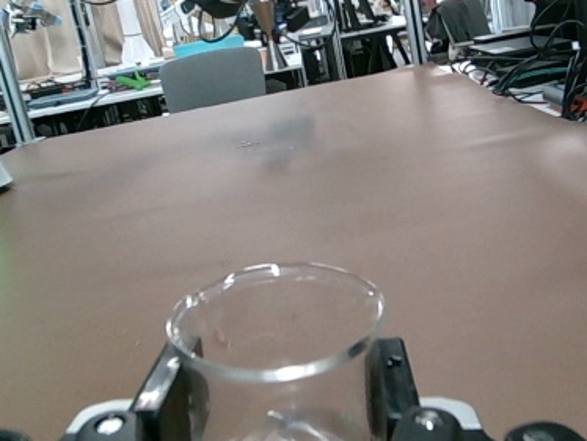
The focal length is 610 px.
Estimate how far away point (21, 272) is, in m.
0.687
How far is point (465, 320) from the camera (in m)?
0.420
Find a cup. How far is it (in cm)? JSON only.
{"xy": [277, 341], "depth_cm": 16.6}
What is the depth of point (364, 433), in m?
0.139
